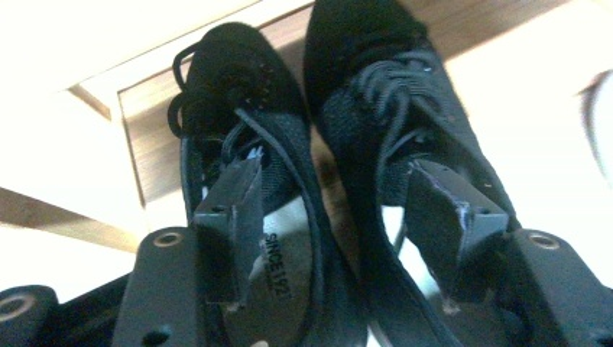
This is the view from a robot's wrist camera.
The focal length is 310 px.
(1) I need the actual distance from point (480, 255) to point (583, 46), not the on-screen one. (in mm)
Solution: 285
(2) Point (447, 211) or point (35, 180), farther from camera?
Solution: point (35, 180)
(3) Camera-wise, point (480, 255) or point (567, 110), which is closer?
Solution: point (480, 255)
